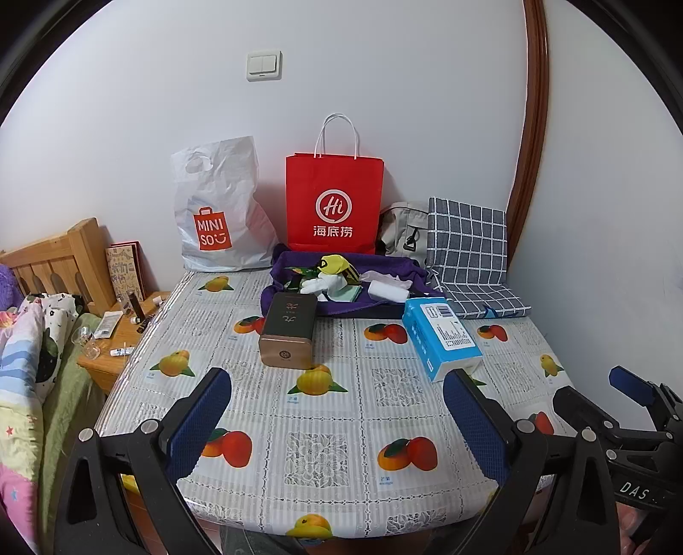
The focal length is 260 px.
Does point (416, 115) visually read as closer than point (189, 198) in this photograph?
No

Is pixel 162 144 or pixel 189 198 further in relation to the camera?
pixel 162 144

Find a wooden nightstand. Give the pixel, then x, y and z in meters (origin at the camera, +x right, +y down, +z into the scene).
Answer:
(115,346), at (-0.680, 0.153, 0.578)

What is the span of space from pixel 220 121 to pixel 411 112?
0.511 meters

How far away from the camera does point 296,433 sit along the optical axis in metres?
0.315

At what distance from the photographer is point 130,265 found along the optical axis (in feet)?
2.301

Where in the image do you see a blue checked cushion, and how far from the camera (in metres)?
[467,252], 0.613 metres

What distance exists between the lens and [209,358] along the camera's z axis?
1.320 ft

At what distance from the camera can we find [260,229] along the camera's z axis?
0.582 meters

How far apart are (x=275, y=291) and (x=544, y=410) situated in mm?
571

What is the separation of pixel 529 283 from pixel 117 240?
1434 mm

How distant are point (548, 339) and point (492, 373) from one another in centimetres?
38.9

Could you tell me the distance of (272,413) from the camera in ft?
1.101

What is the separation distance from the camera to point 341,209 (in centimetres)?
60.5

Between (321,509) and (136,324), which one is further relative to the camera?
(136,324)

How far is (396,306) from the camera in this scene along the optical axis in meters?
0.499

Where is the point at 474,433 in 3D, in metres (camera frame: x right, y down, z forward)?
(0.050, 0.050, 0.077)

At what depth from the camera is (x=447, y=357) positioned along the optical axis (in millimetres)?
370

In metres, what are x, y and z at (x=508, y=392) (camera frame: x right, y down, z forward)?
(0.304, 0.171, 0.371)

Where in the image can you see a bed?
(33, 341)
